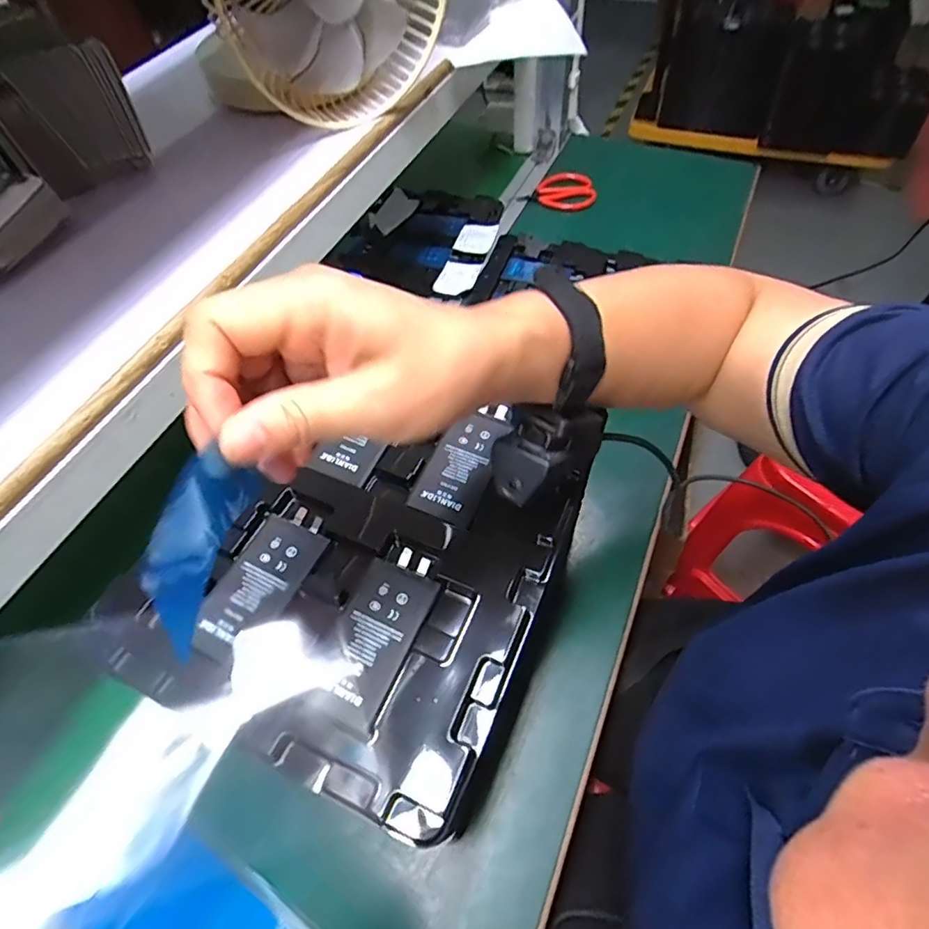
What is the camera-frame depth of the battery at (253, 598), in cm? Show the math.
Edges: (303, 527), (205, 656)
Actual size across the line of sight ≈ 9.2 cm
Apparent size = √((303 − 205)² + (656 − 527)²) = 162 px
Focal length ≈ 560 px
Distance from the camera = focal length × actual size ÷ apparent size = 560 × 9.2 ÷ 162 = 31.8 cm
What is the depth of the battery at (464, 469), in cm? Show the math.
Edges: (484, 410), (436, 517)
Actual size across the line of sight ≈ 7.5 cm
Apparent size = √((484 − 436)² + (517 − 410)²) = 117 px
Distance from the camera = focal length × actual size ÷ apparent size = 560 × 7.5 ÷ 117 = 35.9 cm
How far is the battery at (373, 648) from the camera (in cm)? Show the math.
Edges: (405, 570), (334, 719)
Actual size across the line of sight ≈ 8.8 cm
Apparent size = √((405 − 334)² + (719 − 570)²) = 165 px
Distance from the camera = focal length × actual size ÷ apparent size = 560 × 8.8 ÷ 165 = 29.9 cm
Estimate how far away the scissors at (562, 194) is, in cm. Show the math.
Edges: (517, 197), (597, 197)
Actual size across the line of sight ≈ 11.7 cm
Apparent size = 597 − 517 = 80 px
Distance from the camera = focal length × actual size ÷ apparent size = 560 × 11.7 ÷ 80 = 81.9 cm
